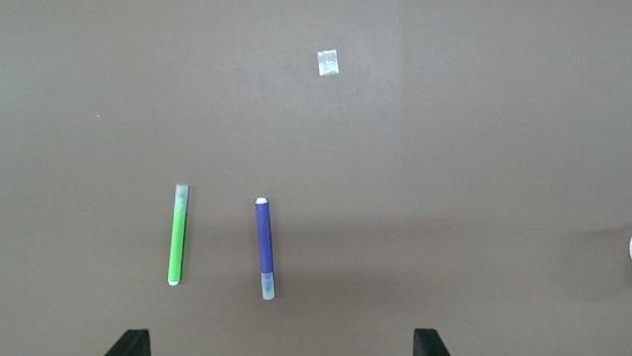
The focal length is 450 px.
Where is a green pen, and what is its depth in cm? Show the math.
Location: (179, 235)
Endpoints: (174, 285), (182, 184)
Apparent span = √((182 - 174)² + (285 - 184)²) = 101 px
Real span ≈ 13.3 cm
Distance from the camera = focal length × real span / apparent span = 450 × 13.3 / 101 = 59.3 cm
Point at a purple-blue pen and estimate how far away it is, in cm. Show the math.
Location: (266, 249)
Endpoints: (261, 197), (269, 299)
Apparent span = √((269 - 261)² + (299 - 197)²) = 102 px
Real span ≈ 13.4 cm
Distance from the camera = focal length × real span / apparent span = 450 × 13.4 / 102 = 59.1 cm
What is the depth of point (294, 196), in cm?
57.2
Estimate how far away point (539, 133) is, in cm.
55.3
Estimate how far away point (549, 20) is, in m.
0.543
